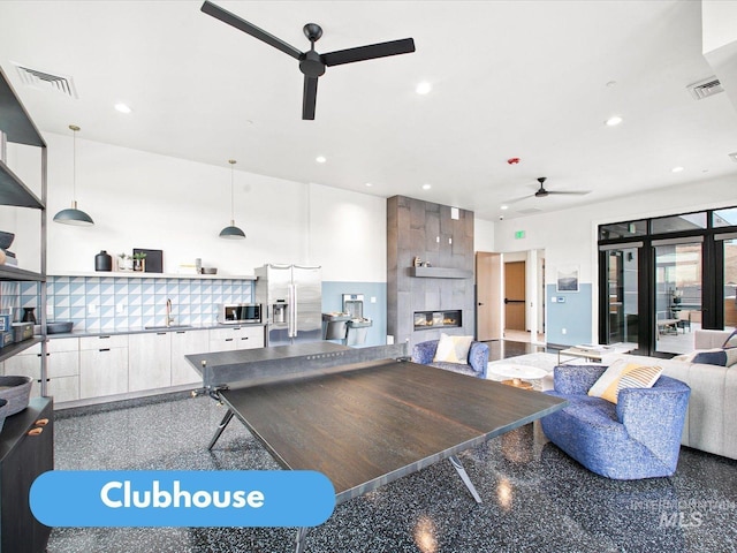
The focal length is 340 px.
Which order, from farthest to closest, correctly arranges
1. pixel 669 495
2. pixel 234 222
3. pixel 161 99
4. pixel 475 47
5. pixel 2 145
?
pixel 234 222 > pixel 161 99 > pixel 475 47 > pixel 669 495 > pixel 2 145

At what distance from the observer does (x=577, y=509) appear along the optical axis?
78.0 inches

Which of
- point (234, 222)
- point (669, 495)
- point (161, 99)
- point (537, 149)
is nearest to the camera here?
point (669, 495)

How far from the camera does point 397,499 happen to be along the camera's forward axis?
2.09m

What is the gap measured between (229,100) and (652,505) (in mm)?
4551

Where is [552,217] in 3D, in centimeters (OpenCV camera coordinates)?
(428, -138, 785)

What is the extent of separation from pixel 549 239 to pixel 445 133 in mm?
5198

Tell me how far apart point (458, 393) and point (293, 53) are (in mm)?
2418

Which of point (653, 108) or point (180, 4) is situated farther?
point (653, 108)

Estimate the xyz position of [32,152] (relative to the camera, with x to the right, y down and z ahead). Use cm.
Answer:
(-388, -143, 390)

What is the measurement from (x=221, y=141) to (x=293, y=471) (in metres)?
4.23

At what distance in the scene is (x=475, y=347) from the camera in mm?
3904

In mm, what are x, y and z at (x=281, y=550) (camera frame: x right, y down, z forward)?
(-440, 1384, 1706)

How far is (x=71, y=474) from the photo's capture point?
3.98ft

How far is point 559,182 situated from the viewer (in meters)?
5.79

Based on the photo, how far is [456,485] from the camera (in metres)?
2.23

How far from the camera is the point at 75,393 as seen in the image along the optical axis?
12.0 feet

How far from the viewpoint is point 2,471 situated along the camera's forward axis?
1188 millimetres

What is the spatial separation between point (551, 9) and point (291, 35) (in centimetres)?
179

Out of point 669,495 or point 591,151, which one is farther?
point 591,151

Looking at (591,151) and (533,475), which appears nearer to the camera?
(533,475)

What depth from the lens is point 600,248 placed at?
7.09 m

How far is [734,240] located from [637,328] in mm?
2106
